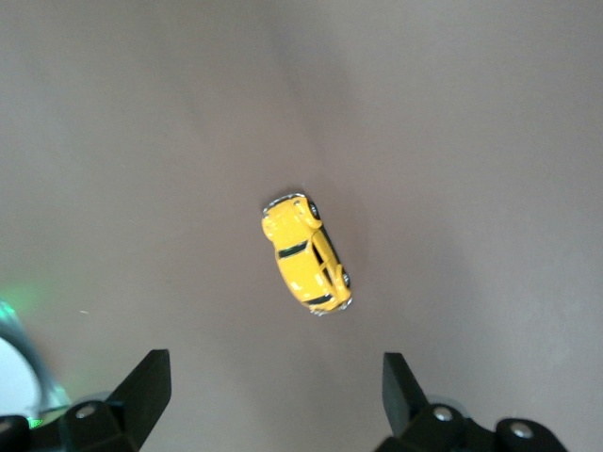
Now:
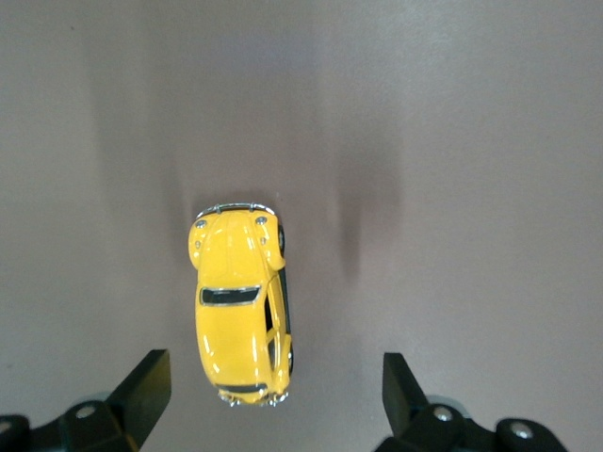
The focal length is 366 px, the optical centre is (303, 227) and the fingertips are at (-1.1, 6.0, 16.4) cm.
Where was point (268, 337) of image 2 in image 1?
[321, 267]
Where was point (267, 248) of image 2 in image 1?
[305, 217]
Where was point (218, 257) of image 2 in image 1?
[280, 231]
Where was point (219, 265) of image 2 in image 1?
[282, 235]
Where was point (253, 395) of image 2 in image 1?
[328, 303]
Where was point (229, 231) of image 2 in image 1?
[282, 215]
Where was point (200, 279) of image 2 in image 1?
[275, 246]
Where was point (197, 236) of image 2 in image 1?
[266, 223]
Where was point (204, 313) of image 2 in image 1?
[282, 262]
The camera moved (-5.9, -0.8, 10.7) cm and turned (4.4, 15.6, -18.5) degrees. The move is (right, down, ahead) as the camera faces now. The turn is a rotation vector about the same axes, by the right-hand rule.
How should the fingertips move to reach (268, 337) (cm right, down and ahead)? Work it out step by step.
In image 1: (321, 267)
Lens distortion: small
With the camera's turn undone = (321, 267) rotated by (-4.4, -15.6, 18.5) degrees = (202, 284)
Parallax in x = 202 - 268 = -66 px
Pixels from centre = 202 - 303 = -101 px
Depth = (focal length * move right - pixels from centre * move ahead) / parallax = (366 * (-5.9) - (-101) * 10.7) / (-66) = (-2159.4 - (-1080.7)) / (-66) = -1078.7 / (-66) = 16.3 cm
Right of the camera = (x - centre x) * depth / focal length = (268 - 303) * 16.3 / 366 = -1.6 cm
Down from the camera = (y - centre y) * depth / focal length = (337 - 227) * 16.3 / 366 = 4.9 cm
Offset = (right, down, depth) - fingertips = (-1.6, 4.9, 16.3) - (-1.1, 6.0, 16.4) = (-0.5, -1.1, -0.1) cm
Between the fingers? yes
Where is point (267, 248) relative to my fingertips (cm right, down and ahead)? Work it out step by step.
In image 1: (305, 217)
Lens distortion: small
With the camera's turn undone = (305, 217) rotated by (-4.4, -15.6, 18.5) degrees = (203, 230)
Parallax in x = 203 - 267 = -64 px
Pixels from centre = 203 - 303 = -100 px
Depth = (focal length * move right - pixels from centre * move ahead) / parallax = (366 * (-5.9) - (-100) * 10.7) / (-64) = (-2159.4 - (-1070)) / (-64) = -1089.4 / (-64) = 17.0 cm
Right of the camera = (x - centre x) * depth / focal length = (267 - 303) * 17.0 / 366 = -1.7 cm
Down from the camera = (y - centre y) * depth / focal length = (248 - 227) * 17.0 / 366 = 1.0 cm
Offset = (right, down, depth) - fingertips = (-1.7, 1.0, 17.0) - (-1.1, 6.0, 16.4) = (-0.6, -5.0, 0.6) cm
Between the fingers? no
